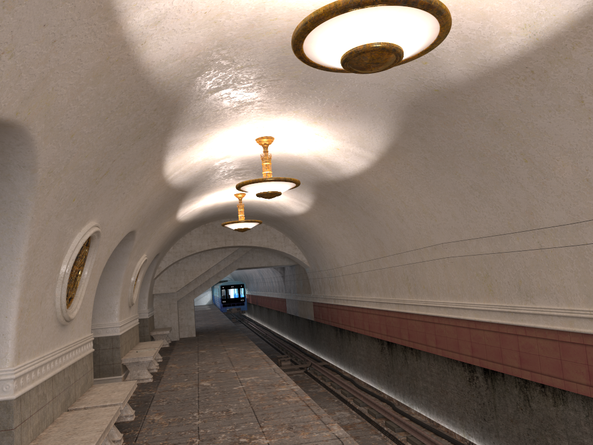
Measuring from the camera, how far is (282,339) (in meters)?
24.5

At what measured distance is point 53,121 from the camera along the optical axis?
3.57 m

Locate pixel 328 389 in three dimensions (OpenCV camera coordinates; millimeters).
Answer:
(836, 4331, 13361)

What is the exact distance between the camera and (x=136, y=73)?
161 inches

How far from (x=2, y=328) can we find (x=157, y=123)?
8.05ft

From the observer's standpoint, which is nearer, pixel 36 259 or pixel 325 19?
pixel 325 19

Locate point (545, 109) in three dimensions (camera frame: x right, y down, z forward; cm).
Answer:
(230, -105, 476)

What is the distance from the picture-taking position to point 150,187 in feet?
25.2

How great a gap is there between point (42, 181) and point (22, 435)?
2.24m

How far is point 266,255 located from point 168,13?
1660 centimetres

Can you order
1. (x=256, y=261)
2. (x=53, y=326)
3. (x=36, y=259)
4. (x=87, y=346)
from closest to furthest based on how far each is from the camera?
1. (x=36, y=259)
2. (x=53, y=326)
3. (x=87, y=346)
4. (x=256, y=261)

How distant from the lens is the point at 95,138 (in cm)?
447

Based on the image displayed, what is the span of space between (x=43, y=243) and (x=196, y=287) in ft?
48.9

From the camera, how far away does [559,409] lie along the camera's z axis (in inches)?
241

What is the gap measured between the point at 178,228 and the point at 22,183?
10468mm

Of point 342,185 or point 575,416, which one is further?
point 342,185

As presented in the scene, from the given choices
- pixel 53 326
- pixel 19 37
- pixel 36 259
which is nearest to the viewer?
pixel 19 37

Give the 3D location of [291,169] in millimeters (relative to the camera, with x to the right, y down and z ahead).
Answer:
(-96, -1035, 10032)

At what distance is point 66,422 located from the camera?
529 cm

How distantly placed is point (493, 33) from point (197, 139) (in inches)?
159

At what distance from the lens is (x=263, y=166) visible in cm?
797

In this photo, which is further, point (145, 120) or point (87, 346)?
point (87, 346)

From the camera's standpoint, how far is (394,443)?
8786mm
